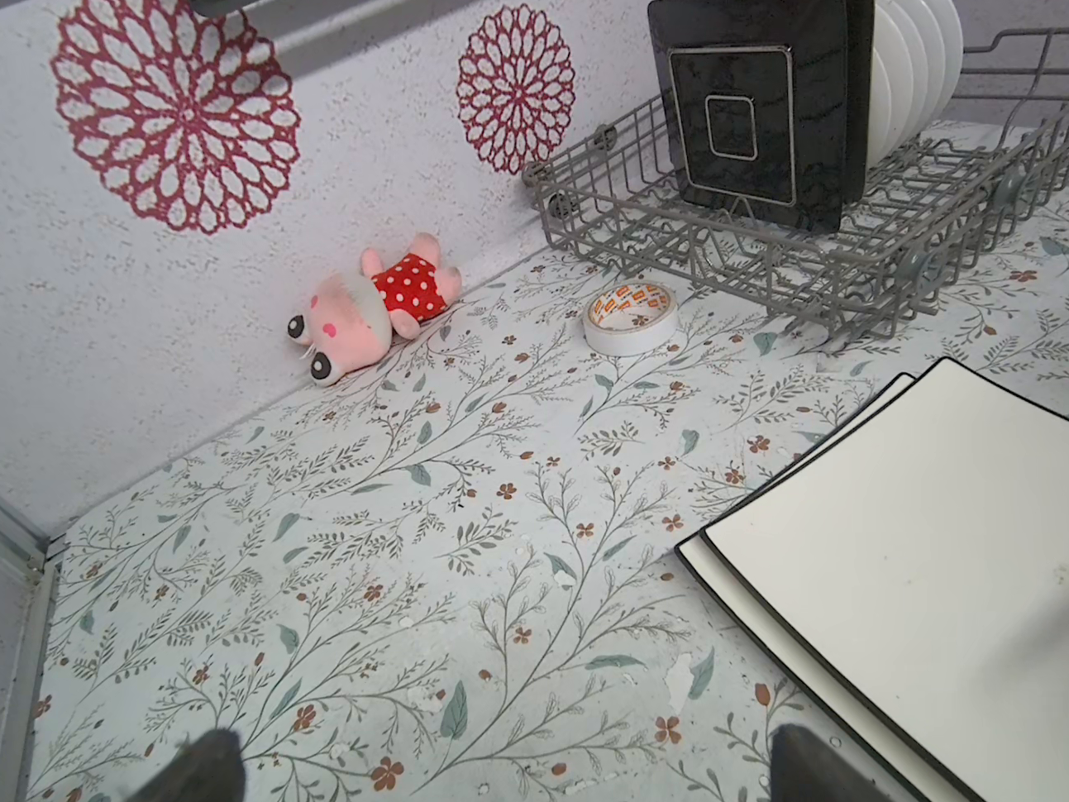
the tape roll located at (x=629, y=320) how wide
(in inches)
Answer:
3.5
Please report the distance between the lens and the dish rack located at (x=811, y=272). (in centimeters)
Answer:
54.8
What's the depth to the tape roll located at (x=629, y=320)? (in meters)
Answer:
0.559
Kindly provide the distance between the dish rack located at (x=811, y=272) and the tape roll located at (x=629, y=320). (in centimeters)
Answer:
18.4
